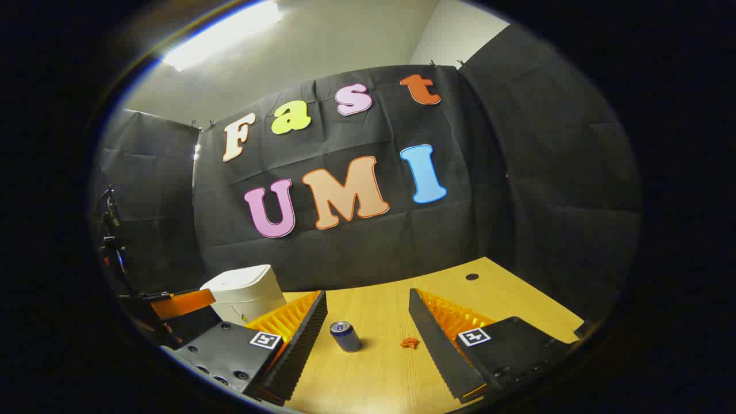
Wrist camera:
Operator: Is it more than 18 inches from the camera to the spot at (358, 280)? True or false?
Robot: true
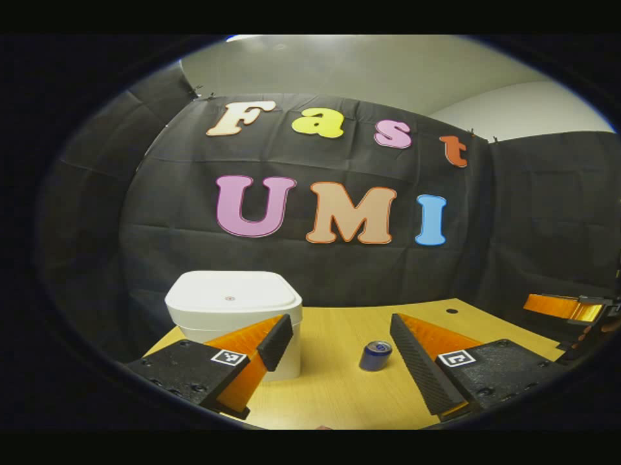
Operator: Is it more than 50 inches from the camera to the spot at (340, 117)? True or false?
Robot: false
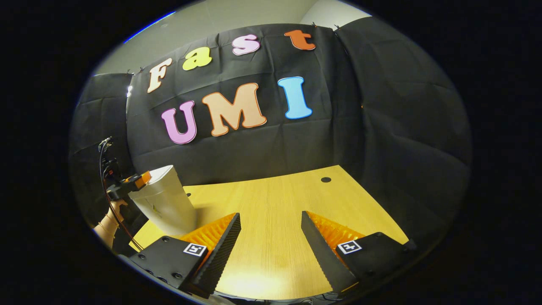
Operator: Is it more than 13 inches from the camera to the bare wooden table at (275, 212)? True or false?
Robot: true
